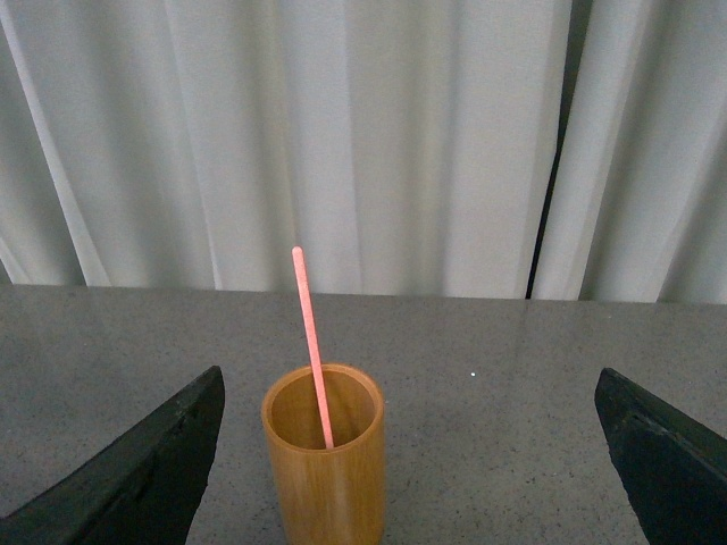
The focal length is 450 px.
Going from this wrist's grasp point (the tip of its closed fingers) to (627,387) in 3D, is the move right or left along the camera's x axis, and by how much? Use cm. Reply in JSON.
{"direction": "right", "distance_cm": 4.5}

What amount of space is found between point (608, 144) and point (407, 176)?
24.0 cm

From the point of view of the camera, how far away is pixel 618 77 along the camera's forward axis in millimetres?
485

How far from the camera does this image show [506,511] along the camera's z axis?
1.204 feet

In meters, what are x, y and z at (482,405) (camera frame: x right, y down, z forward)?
(0.122, 0.133, 0.468)

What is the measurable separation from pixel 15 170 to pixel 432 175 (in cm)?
56.2

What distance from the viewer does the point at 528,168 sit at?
546mm

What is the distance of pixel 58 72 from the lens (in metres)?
0.516

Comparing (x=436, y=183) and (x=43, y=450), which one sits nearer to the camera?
(x=43, y=450)

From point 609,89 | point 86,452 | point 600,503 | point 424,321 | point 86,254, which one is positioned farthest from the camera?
point 86,254

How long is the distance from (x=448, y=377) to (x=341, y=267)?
8.74 inches

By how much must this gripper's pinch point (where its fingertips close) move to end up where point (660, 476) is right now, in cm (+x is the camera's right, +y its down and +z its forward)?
(4.5, 1.3, -2.0)

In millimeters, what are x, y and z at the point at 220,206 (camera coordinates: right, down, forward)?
(-190, -95, 598)

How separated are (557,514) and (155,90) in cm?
63.6

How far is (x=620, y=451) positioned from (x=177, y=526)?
8.7cm

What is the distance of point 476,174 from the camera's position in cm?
55.8

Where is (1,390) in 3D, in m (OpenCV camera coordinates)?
(-0.403, 0.125, 0.498)

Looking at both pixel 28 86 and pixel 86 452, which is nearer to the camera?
pixel 86 452

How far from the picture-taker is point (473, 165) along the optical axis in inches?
21.75

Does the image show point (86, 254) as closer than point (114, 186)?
No

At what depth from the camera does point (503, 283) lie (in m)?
0.635

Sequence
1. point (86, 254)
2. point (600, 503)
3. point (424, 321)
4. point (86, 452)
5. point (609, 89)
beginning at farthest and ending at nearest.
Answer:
point (86, 254), point (424, 321), point (609, 89), point (86, 452), point (600, 503)

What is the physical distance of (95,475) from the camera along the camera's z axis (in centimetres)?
6.7

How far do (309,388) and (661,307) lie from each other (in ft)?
1.767

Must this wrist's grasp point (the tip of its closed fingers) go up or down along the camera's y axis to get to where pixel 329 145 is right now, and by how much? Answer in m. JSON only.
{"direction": "up", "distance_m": 0.182}

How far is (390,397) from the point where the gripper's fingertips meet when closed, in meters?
0.394

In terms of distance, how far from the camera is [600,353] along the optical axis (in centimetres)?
53.7
